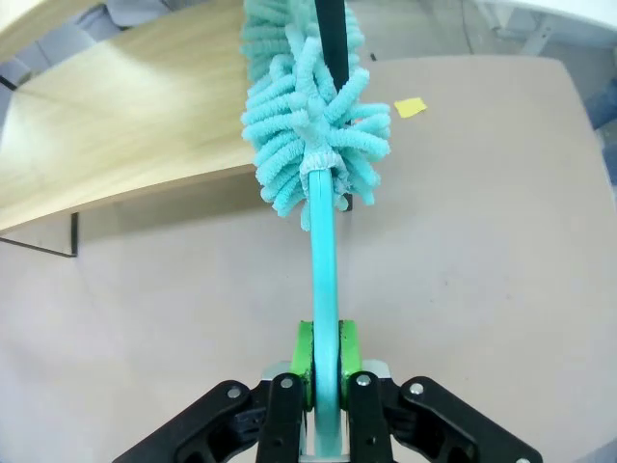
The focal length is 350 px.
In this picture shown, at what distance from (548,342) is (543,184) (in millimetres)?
201

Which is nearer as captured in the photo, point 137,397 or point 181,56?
point 181,56

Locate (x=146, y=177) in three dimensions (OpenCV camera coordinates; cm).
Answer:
(-13.0, -4.9, 25.6)

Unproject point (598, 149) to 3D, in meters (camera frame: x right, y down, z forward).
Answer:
(0.431, -0.134, 0.372)

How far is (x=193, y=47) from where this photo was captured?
0.905ft

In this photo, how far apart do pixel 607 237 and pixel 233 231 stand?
1.661 feet

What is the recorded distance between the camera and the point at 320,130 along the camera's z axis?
13.2 centimetres

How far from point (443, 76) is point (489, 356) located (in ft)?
1.20

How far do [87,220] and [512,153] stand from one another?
598 mm

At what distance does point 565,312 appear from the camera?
1.129 feet

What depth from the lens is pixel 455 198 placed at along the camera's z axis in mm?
386

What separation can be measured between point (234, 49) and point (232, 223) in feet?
0.68

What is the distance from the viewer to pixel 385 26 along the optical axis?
140.7cm

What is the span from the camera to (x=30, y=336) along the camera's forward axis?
421 millimetres

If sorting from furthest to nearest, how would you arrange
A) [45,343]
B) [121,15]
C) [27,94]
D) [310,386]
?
[121,15]
[45,343]
[27,94]
[310,386]

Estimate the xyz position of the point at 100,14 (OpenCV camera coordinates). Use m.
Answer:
(-0.388, -0.421, 0.471)

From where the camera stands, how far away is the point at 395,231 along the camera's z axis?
38.8 centimetres

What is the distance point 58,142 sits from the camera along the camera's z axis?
0.28m

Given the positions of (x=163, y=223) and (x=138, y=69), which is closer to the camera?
(x=138, y=69)

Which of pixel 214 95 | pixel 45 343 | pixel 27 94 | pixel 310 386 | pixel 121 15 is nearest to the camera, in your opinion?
pixel 310 386

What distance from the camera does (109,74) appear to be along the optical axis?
28.5 cm

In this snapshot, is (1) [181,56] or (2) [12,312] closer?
(1) [181,56]

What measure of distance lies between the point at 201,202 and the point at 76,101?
19.9 centimetres
